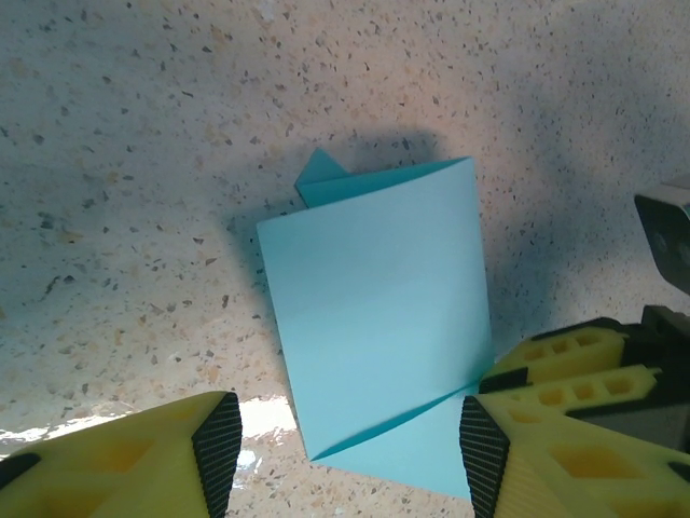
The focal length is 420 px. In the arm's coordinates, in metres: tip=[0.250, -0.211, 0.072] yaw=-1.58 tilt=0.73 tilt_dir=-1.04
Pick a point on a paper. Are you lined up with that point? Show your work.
Paper: at (377, 291)
Spot straight below the gripper: (240, 340)
Gap right in the picture ≈ 0.052 m
Gap up in the picture ≈ 0.012 m
Picture right, in the arm's axes = (cos(yaw), sin(yaw)) = (cos(-1.58), sin(-1.58)) = (-0.009, -1.000)
Picture up, in the arm's axes = (-sin(yaw), cos(yaw)) = (1.000, -0.009)
Move = gap right * picture right + gap up * picture up = 0.052 * (-0.009, -1.000) + 0.012 * (1.000, -0.009) = (0.012, -0.052) m
Target = tip + move = (0.250, -0.211) + (0.012, -0.052) = (0.262, -0.263) m
Distance to move = sqrt(0.012^2 + (-0.052)^2) = 0.053 m
Lined up (within 0.02 m)? 0.053 >= 0.02, so no
